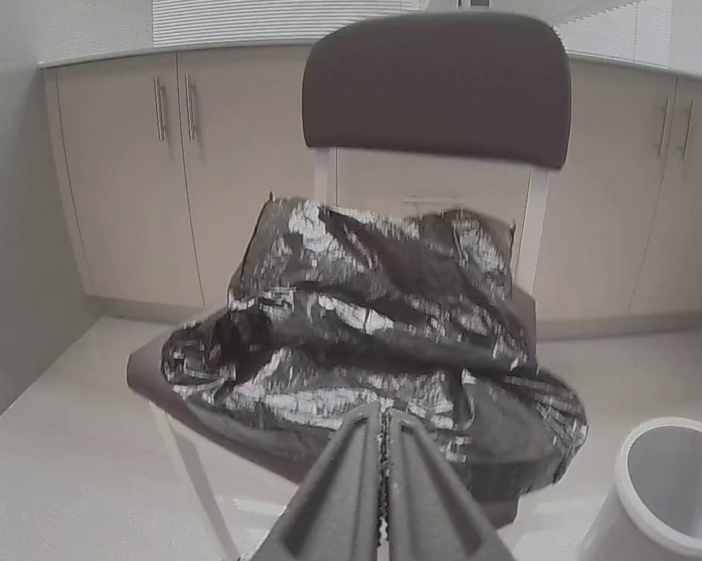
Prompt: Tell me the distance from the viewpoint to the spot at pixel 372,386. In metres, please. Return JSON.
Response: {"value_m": 0.309}

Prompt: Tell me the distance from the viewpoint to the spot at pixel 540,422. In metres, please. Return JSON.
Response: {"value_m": 0.274}

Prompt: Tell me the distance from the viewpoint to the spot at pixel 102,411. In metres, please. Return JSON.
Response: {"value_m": 0.859}

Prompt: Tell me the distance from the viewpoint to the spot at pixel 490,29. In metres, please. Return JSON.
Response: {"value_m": 0.407}

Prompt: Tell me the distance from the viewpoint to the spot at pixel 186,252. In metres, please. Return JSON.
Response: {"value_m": 0.977}

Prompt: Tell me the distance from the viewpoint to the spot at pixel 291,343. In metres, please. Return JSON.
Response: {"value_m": 0.348}

